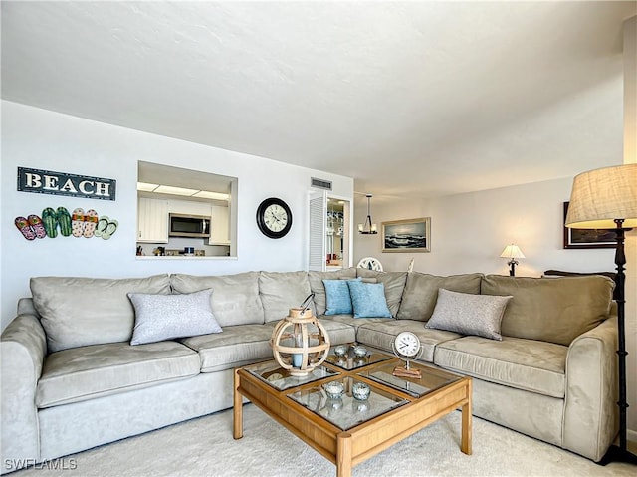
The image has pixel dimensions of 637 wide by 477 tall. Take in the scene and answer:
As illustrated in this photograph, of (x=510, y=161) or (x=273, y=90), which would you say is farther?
(x=510, y=161)

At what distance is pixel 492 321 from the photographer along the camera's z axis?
261 cm

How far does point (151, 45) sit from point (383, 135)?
223 centimetres

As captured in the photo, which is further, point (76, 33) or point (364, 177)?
point (364, 177)

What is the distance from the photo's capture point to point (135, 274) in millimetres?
3439

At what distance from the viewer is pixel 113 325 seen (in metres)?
2.45

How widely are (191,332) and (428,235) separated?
5795mm

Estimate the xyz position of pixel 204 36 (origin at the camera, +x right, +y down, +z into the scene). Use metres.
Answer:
(-0.64, -1.14, 1.93)

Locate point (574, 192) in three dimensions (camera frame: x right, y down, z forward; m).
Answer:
(1.47, -0.26, 1.96)

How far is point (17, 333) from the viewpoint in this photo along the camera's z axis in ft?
6.03

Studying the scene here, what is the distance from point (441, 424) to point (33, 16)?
3.34 metres

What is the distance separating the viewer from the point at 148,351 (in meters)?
2.24

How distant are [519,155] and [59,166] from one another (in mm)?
4930

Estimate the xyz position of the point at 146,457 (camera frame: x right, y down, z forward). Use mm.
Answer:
(-939, 1197, 1870)

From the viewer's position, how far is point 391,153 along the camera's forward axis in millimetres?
4141

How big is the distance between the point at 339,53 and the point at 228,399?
7.97ft

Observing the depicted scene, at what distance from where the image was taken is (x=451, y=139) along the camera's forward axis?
362 cm

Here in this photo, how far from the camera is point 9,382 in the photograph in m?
1.67

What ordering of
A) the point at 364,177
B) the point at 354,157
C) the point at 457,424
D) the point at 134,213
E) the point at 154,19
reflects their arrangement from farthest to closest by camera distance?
1. the point at 364,177
2. the point at 354,157
3. the point at 134,213
4. the point at 457,424
5. the point at 154,19

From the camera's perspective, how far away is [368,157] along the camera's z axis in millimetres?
4320

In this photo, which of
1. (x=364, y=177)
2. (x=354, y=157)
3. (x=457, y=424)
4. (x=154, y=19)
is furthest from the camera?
(x=364, y=177)

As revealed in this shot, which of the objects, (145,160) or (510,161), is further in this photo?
(510,161)

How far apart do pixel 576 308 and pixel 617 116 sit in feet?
6.18
